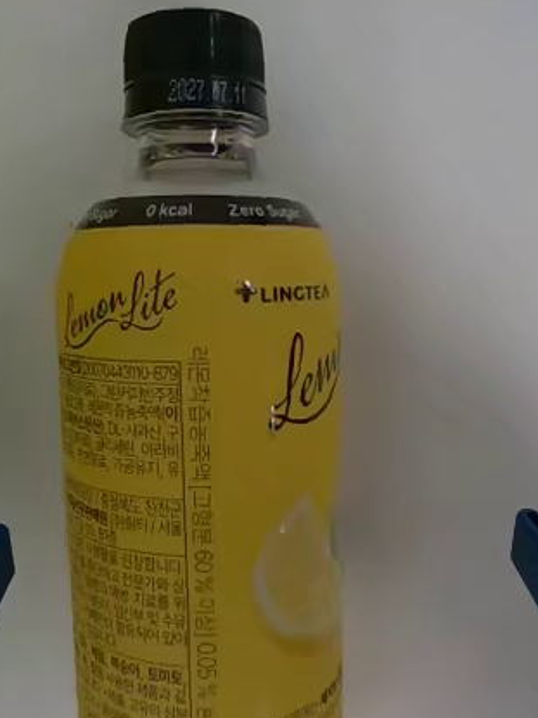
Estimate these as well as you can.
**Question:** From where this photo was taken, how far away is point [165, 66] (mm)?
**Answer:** 135 millimeters

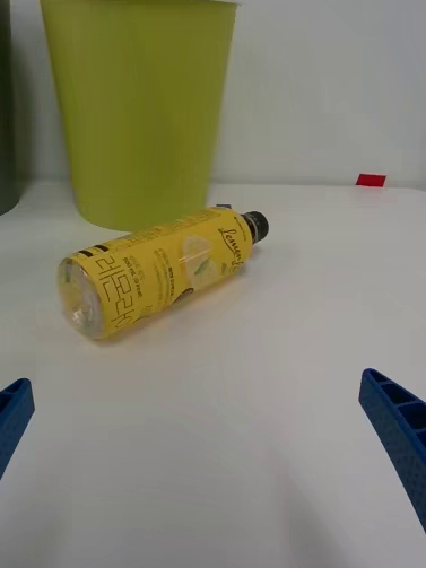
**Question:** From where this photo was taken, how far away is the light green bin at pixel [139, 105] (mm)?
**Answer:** 403 millimeters

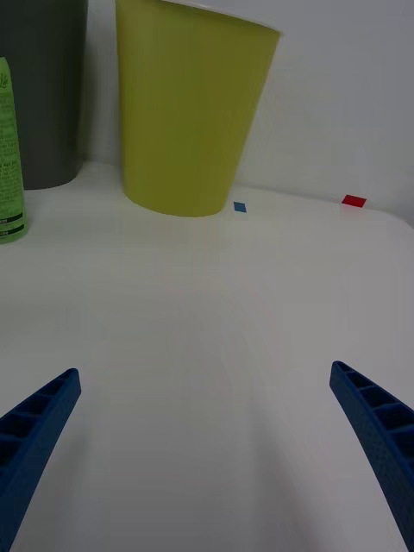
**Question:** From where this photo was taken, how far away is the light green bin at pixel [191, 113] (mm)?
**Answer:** 384 millimeters

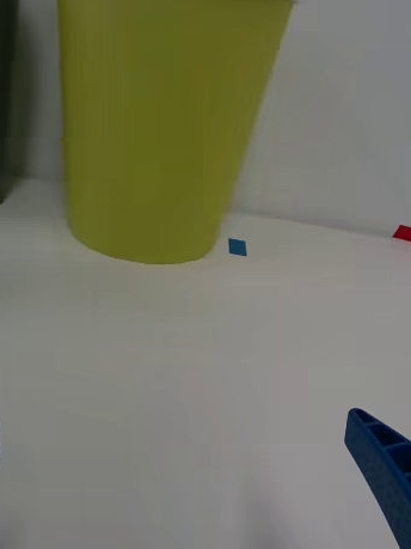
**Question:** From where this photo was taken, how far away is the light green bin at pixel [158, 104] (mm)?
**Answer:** 358 millimeters

